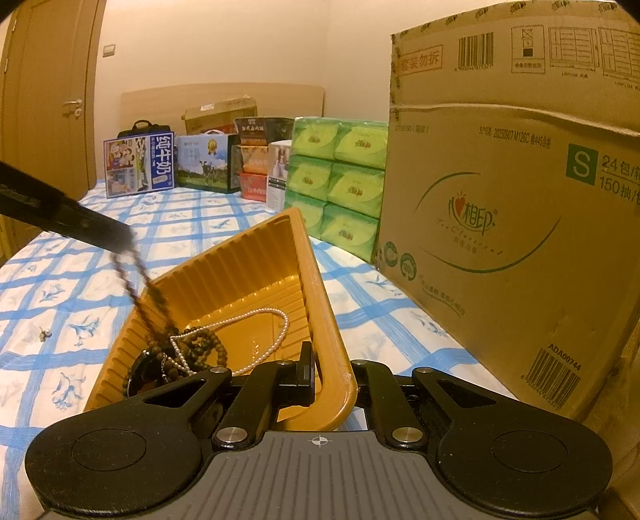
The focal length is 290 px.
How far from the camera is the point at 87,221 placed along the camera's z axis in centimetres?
12.1

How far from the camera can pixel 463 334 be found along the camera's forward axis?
0.329 meters

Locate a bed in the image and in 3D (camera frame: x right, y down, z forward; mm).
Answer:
(224, 224), at (-225, -120, 670)

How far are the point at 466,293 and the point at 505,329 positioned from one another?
6.8cm

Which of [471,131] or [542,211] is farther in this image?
[471,131]

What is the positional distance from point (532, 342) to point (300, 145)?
1.864 feet

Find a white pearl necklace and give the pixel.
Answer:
[260, 336]

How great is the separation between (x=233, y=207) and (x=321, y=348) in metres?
0.760

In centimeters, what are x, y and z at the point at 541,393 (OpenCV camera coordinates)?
(22.1, 11.7, 22.1)

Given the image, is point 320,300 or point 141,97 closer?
point 320,300

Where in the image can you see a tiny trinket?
(45,332)

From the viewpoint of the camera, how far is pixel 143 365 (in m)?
0.191

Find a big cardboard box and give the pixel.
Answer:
(512, 224)

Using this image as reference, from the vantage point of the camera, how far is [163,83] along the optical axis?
54.84 inches

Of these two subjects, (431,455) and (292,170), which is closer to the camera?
(431,455)

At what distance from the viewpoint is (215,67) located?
146.7 cm

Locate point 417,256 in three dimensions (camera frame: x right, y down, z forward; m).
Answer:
(0.136, -0.027, 0.404)

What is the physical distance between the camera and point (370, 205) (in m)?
0.506

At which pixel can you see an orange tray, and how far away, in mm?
(256, 272), 327 mm

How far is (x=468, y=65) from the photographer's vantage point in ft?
0.782

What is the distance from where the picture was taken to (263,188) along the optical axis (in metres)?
0.853

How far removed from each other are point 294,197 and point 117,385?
54.3 cm
